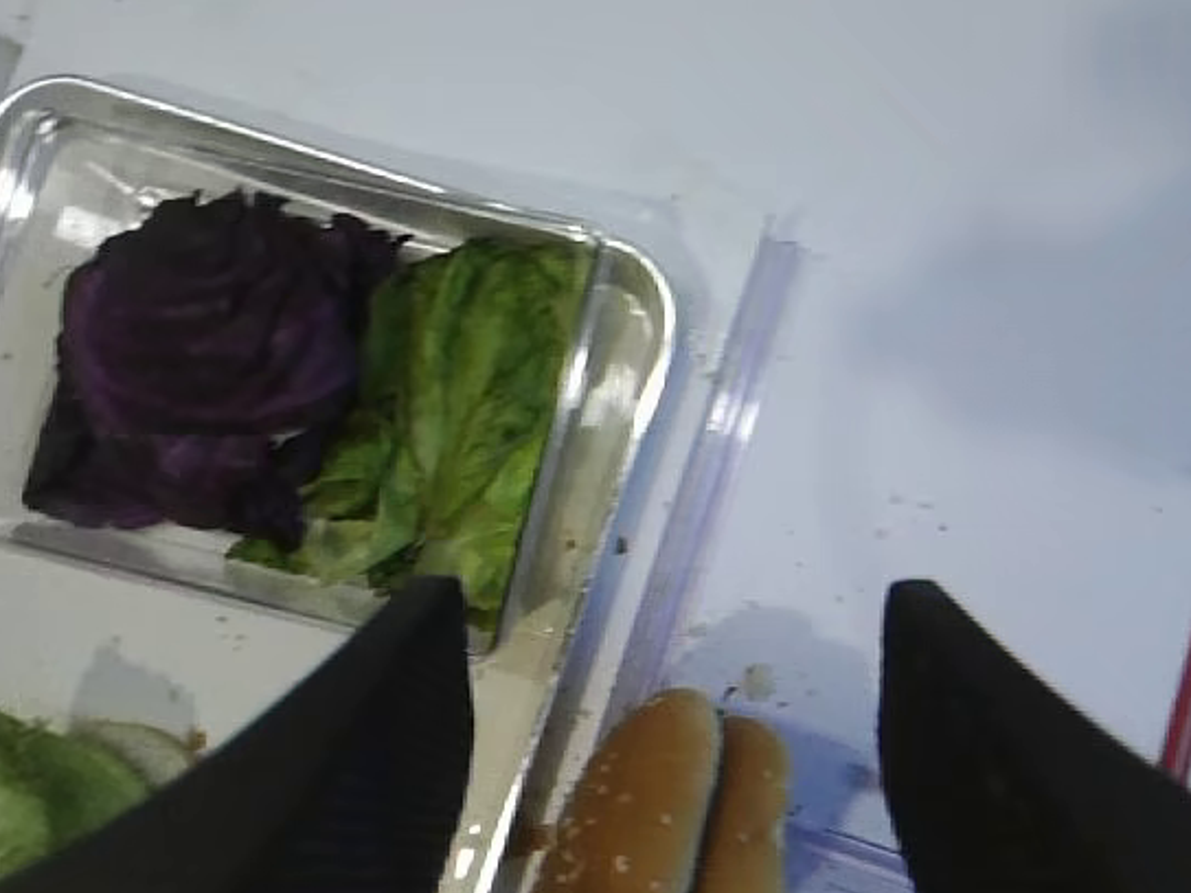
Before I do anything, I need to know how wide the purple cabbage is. approx. 98 millimeters
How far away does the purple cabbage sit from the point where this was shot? approx. 328 millimeters
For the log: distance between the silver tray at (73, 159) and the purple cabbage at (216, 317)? approx. 123 millimeters
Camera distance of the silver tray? approx. 397 millimeters
